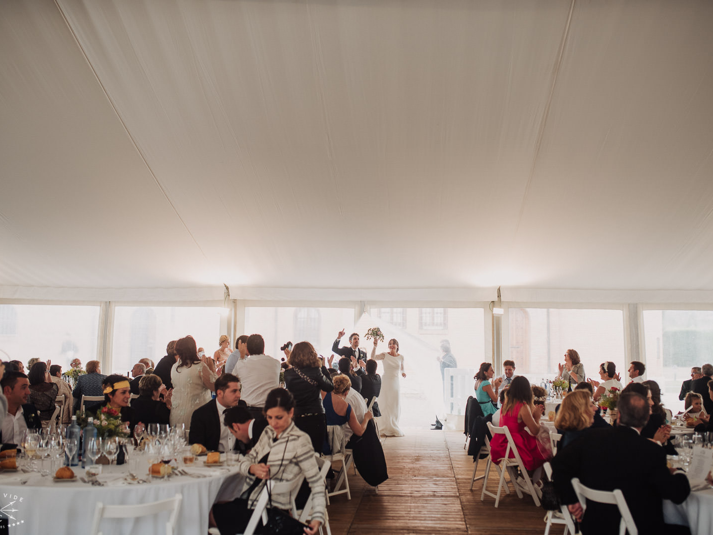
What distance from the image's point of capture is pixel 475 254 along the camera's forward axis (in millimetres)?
8733

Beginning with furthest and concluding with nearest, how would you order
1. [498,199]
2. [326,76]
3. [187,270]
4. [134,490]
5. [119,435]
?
1. [187,270]
2. [498,199]
3. [326,76]
4. [119,435]
5. [134,490]

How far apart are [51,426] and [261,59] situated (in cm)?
377

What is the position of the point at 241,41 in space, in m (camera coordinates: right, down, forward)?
(-1.10, -2.16, 5.60)

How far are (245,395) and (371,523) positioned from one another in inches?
61.8

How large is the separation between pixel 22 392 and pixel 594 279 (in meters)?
8.38

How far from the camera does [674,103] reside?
5.85 meters

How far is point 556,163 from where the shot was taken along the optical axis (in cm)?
668

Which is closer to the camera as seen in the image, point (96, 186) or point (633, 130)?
point (633, 130)

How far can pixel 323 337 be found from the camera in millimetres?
10920

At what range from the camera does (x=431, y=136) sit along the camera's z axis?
6473mm

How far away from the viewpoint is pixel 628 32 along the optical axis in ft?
17.2

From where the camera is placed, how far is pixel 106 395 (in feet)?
14.0

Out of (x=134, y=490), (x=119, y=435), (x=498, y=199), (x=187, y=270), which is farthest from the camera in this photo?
(x=187, y=270)

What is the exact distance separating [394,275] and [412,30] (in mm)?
4884

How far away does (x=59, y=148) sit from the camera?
6944 millimetres

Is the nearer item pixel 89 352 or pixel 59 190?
pixel 59 190

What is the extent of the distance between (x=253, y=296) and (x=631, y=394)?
26.7 ft

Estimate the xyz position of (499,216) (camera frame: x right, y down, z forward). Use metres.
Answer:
(1.90, -0.67, 7.67)

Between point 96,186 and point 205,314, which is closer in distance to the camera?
point 96,186

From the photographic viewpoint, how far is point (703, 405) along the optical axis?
685cm

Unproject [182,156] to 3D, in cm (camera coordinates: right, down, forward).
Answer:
(-210, -134, 705)

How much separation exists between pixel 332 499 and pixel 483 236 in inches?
167
